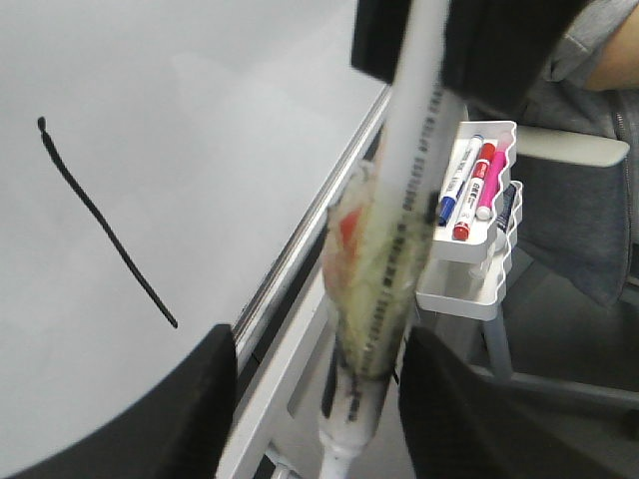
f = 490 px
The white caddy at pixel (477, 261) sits 17.4 inches from the camera.
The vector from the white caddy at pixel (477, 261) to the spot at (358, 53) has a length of 14.6 inches.
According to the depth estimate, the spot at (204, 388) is 3.4 inches from the camera.
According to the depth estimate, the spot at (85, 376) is 7.3 inches from the camera.
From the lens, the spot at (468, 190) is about 19.3 inches away.
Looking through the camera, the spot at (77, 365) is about 7.2 inches away.
